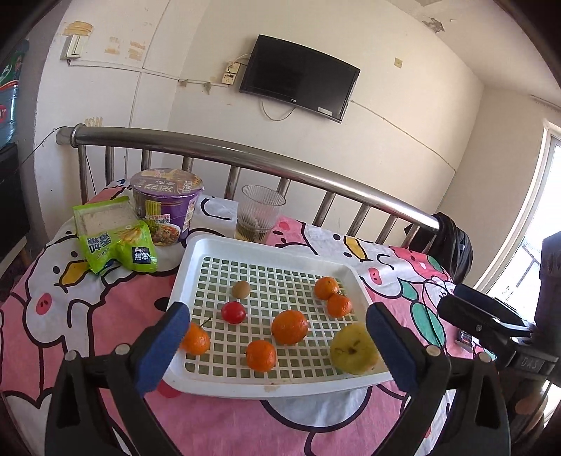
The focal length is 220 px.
Prompt: Can you see whether the spot at pixel (214, 204) or the yellow-green pear at (352, 349) is farther from the camera?
Response: spot at pixel (214, 204)

Prompt: Can you see whether the steel bed rail at (245, 151) or the white slotted tray at (196, 253) is farther from the camera?
Response: steel bed rail

Prompt: Can you see whether the red tomato at (233, 311) or the small brown fruit at (240, 289) is farther from the camera?
Response: small brown fruit

Prompt: Can you see whether the purple instant noodle cup at (165, 207) or the green snack bag at (112, 239) is farther from the camera?
Response: purple instant noodle cup

Prompt: Can you see whether the spot at pixel (299, 250) or the spot at pixel (376, 139) is farther from the camera?
Response: spot at pixel (376, 139)

Prompt: Can you see whether the spot at pixel (409, 174) or the spot at pixel (237, 127) is farther from the camera?
Response: spot at pixel (409, 174)

